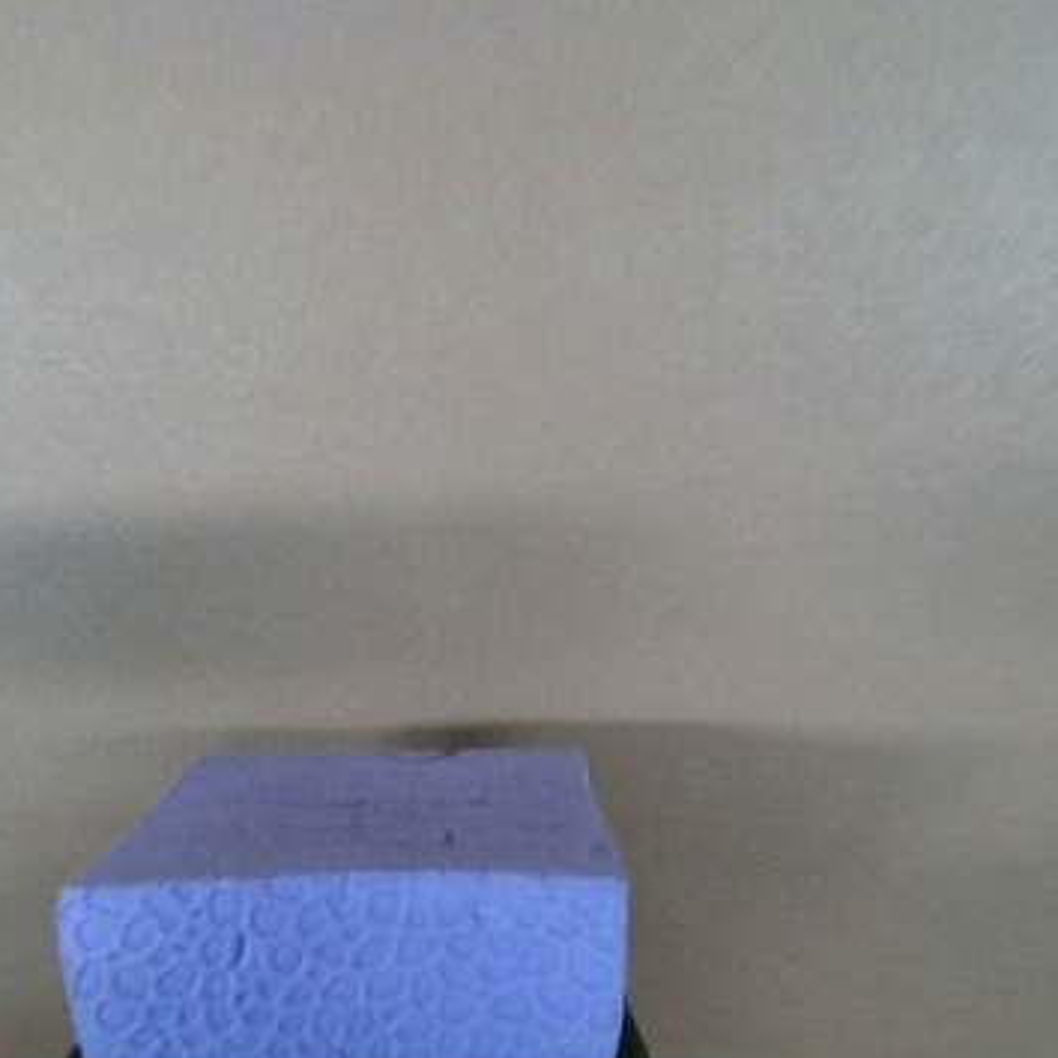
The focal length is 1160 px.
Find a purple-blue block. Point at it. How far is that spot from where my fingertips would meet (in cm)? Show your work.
Where the fingertips would meet: at (376, 990), depth ≈ 16.4 cm
Purple-blue block: at (342, 960), depth ≈ 11.7 cm
Ahead = object depth − fingertip depth = 11.7 − 16.4 = -4.7 cm
Right of the fingertips ≈ 0.0 cm
Down from the fingertips ≈ -2.0 cm
Straight-line distance = √(ahead² + right² + down²) = √((-4.7)² + 0.0² + (-2.0)²) = 5.1 cm
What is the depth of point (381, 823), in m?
0.132
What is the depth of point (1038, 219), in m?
0.180
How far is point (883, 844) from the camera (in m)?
0.197
